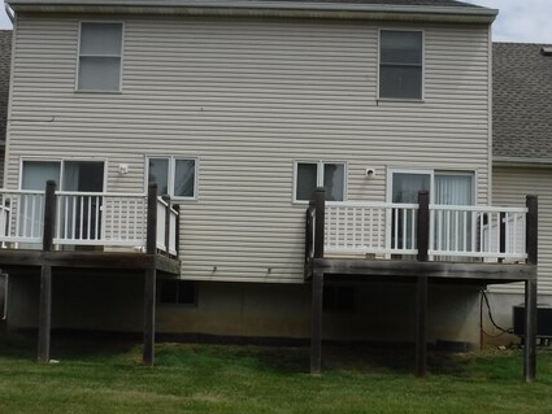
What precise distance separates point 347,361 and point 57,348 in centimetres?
507

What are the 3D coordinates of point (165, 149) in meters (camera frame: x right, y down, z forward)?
(-2.04, -1.06, 17.19)

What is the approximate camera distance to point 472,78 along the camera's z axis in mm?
17194

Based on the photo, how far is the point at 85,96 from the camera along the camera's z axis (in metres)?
17.3

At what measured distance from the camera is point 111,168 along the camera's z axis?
56.3 ft

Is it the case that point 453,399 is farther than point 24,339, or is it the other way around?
point 24,339

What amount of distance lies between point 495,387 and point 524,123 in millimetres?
7911

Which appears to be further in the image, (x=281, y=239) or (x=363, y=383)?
(x=281, y=239)

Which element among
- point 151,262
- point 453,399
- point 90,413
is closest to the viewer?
point 90,413

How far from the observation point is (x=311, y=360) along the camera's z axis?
1445 cm

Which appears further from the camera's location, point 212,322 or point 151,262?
point 212,322

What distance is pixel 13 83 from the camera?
57.0ft

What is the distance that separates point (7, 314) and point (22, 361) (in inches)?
144

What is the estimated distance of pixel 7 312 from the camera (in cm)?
1782

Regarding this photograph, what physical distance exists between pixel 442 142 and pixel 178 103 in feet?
16.1

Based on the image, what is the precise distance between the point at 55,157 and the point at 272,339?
207 inches

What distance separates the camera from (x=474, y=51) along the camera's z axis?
17.2 m

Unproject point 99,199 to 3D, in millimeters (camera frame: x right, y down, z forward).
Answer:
(-3041, -135, 15996)

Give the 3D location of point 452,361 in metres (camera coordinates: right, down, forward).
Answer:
(3.07, 2.69, 16.25)

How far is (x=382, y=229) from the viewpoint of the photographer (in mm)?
15652

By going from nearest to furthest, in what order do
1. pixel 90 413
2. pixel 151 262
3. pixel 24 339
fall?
pixel 90 413, pixel 151 262, pixel 24 339

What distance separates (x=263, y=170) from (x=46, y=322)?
16.2 feet

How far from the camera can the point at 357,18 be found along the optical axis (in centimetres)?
1716
